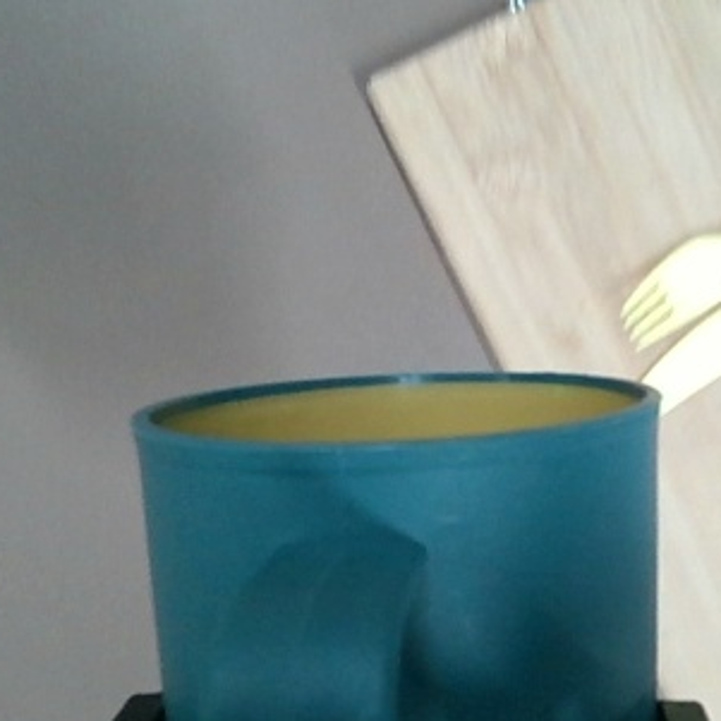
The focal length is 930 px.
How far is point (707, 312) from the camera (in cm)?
37.1
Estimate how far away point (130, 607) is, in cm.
36.2
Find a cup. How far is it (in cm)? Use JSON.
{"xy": [406, 616], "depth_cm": 10.5}
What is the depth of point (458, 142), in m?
0.342
